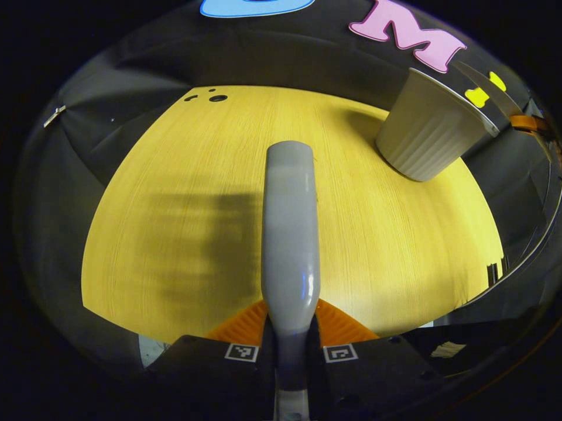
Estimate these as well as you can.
Prompt: Depth to the yellow desktop @ (182, 199), please.
Response: Maybe 10.4in.

Prompt: What's the depth to the white ribbed garbage bin @ (428, 137)?
Response: Around 9.4in.

Prompt: hey which is further back, the small broom @ (290, 234) or the point at (222, 303)
Response: That would be the point at (222, 303).

